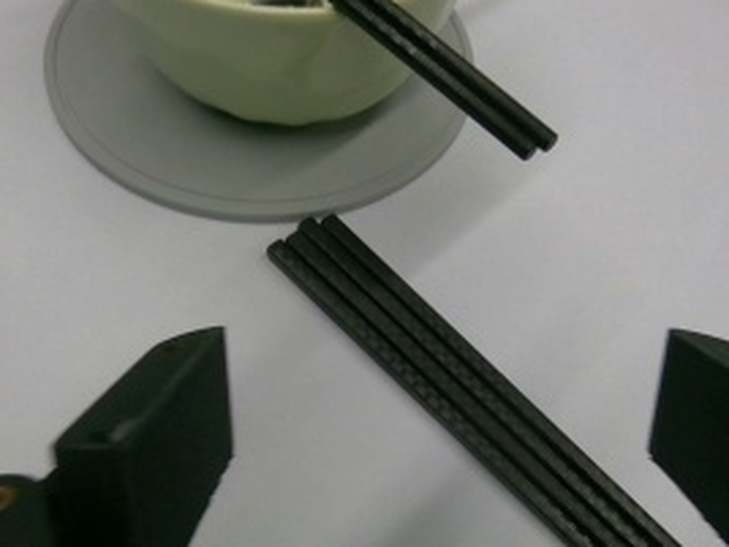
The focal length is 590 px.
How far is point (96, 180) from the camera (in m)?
0.195
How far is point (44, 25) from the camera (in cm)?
22.5
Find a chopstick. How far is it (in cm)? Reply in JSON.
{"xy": [499, 118], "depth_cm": 13.0}
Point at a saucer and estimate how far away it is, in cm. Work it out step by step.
Pixel: (216, 167)
Edges: (46, 79), (418, 174)
Size in the image = √((418 - 46)² + (174 - 79)²) = 384 px
Physical size ≈ 13.6 cm
Depth = focal length × physical size / size in the image = 590 × 13.6 / 384 = 20.9 cm
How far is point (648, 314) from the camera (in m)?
0.195
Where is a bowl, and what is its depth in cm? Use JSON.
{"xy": [278, 63], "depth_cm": 15.7}
